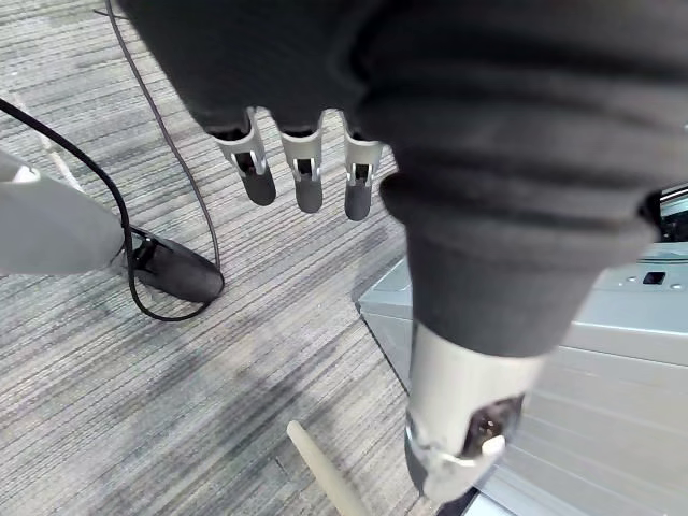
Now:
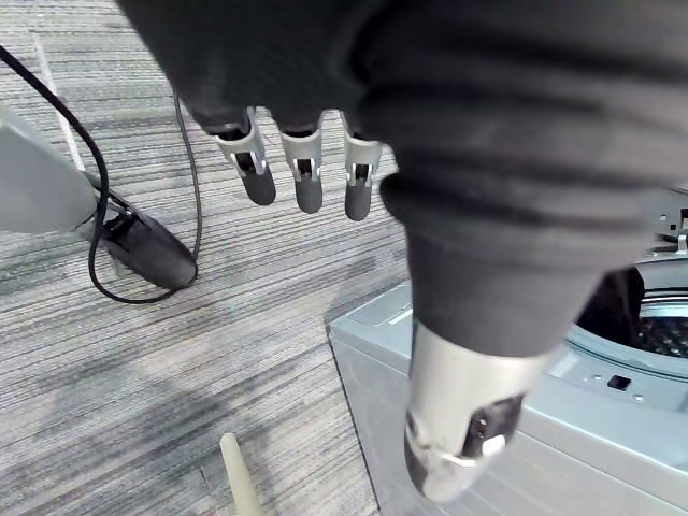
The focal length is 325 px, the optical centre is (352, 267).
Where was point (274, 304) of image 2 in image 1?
[302, 294]
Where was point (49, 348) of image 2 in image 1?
[113, 381]
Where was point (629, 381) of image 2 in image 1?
[663, 274]
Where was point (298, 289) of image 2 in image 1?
[321, 275]
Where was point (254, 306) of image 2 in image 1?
[284, 300]
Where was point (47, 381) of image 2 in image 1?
[119, 410]
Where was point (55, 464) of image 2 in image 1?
[146, 484]
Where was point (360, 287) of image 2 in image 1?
[378, 259]
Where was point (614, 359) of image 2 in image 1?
[645, 258]
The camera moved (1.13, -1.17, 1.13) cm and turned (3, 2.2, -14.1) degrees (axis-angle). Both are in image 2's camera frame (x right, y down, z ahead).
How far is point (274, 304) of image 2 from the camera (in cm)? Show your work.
In image 1: (302, 294)
Lens distortion: small
Without the rotation = (302, 294) rotated by (-3, -2.2, 14.1) degrees = (282, 297)
Parallax in x = 282 - 274 = 8 px, too small to triangulate
Estimated depth ~ 56.0 cm
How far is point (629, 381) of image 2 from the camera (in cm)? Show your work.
In image 1: (663, 274)
Lens distortion: small
Without the rotation = (663, 274) rotated by (-3, -2.2, 14.1) degrees = (630, 363)
Parallax in y = 363 - 381 = -18 px
Pixels from centre = 363 - 267 = 96 px
Depth = (focal length * move down - pixels from centre * move ahead) / parallax = (325 * (-1.17) - 96 * 1.13) / (-18) = (-380.25 - 108.48) / (-18) = -488.73 / (-18) = 27.2 cm
